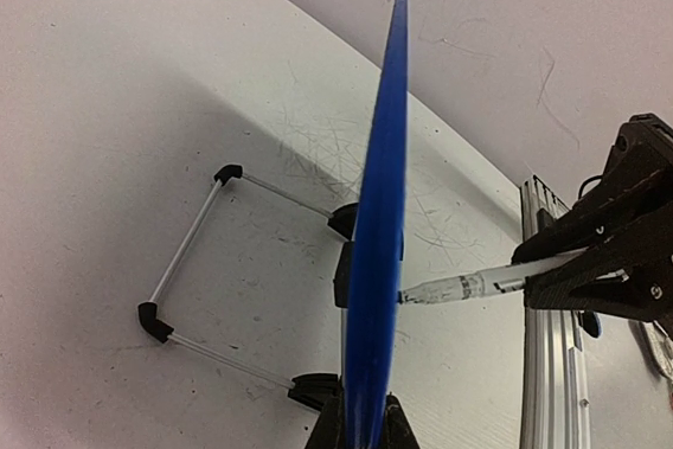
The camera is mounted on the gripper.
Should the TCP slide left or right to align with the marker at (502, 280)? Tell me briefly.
Measured against the claw, the marker at (502, 280) lies right.
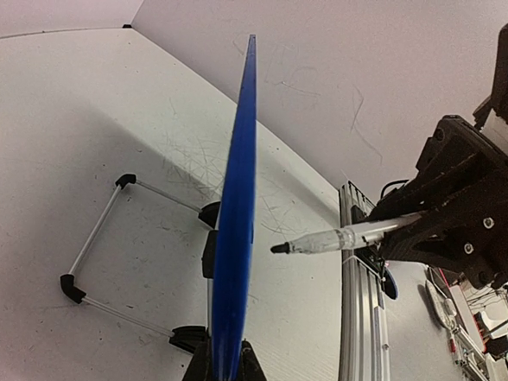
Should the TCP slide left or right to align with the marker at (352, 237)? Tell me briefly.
Measured against the claw, the marker at (352, 237) lies right.
